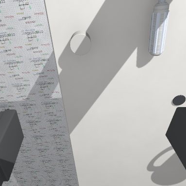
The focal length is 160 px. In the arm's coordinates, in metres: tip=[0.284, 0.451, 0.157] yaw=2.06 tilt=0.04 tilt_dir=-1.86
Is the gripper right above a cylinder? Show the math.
Cylinder: at (80, 42)
Where the gripper would land: (88, 48)
Gap right in the picture ≈ -0.011 m
Gap up in the picture ≈ 0.008 m
Picture right, in the arm's axes = (cos(yaw), sin(yaw)) = (cos(2.06), sin(2.06)) = (-0.470, 0.883)
Picture up, in the arm's axes = (-sin(yaw), cos(yaw)) = (-0.883, -0.470)
Move = gap right × picture right + gap up × picture up = -0.011 × (-0.470, 0.883) + 0.008 × (-0.883, -0.470) = (-0.002, -0.013) m
Goal = tip + move = (0.284, 0.451) + (-0.002, -0.013) = (0.282, 0.438) m
Length of the move = √((-0.002)² + (-0.013)²) = 0.013 m
Lined up (within 0.02 m)? 0.013 < 0.02, so yes
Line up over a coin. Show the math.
Coin: at (179, 99)
Where the gripper would land: (88, 48)
Gap right in the picture ≈ 0.166 m
Gap up in the picture ≈ -0.101 m
Picture right, in the arm's axes = (cos(yaw), sin(yaw)) = (cos(2.06), sin(2.06)) = (-0.470, 0.883)
Picture up, in the arm's axes = (-sin(yaw), cos(yaw)) = (-0.883, -0.470)
Move = gap right × picture right + gap up × picture up = 0.166 × (-0.470, 0.883) + (-0.101) × (-0.883, -0.470) = (0.011, 0.194) m
Goal = tip + move = (0.284, 0.451) + (0.011, 0.194) = (0.295, 0.645) m
Length of the move = √(0.011² + 0.194²) = 0.194 m
Already lined up (within 0.02 m)? 0.194 ≥ 0.02, so no
